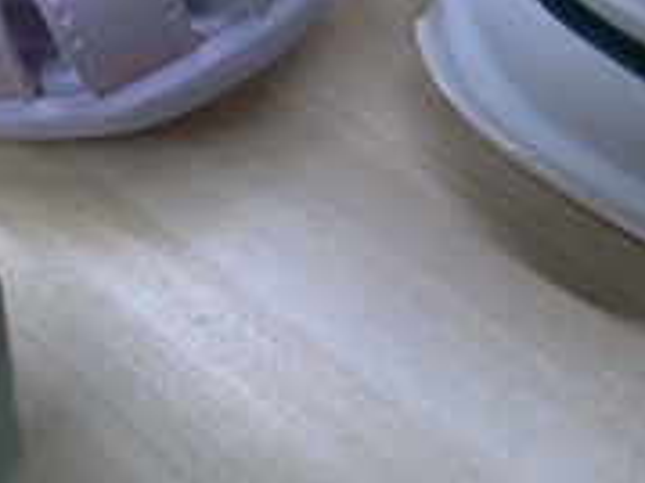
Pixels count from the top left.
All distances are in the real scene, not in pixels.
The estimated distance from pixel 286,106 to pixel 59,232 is 39 millimetres.
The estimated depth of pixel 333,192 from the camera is 114 millimetres.
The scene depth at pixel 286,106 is 121 millimetres.
